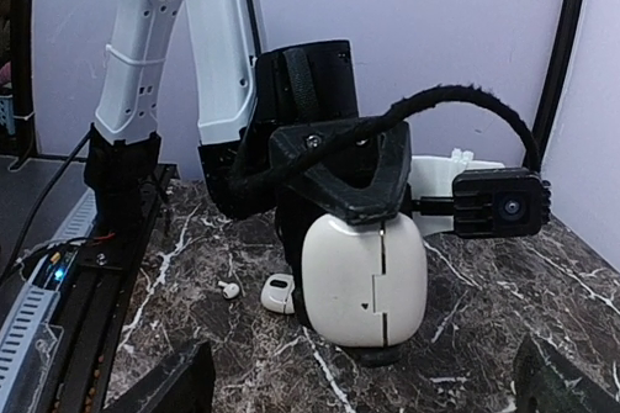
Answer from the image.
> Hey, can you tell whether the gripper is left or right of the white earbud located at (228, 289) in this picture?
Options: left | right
right
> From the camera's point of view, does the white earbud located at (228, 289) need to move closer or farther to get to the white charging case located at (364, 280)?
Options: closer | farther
closer
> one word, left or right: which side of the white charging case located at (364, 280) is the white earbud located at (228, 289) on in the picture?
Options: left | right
left
